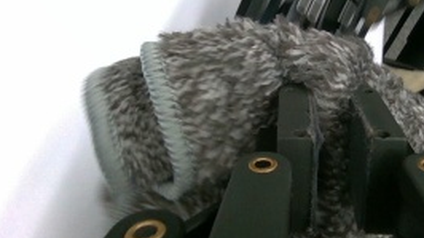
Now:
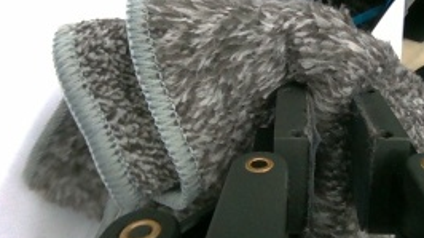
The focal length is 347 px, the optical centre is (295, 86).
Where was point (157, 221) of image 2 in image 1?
on the gripper
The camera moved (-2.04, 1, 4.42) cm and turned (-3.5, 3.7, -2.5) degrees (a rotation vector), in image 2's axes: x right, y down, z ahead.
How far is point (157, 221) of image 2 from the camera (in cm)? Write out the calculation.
In image 1: it moves with the camera, so can't triangulate
Depth ≈ 5.8 cm
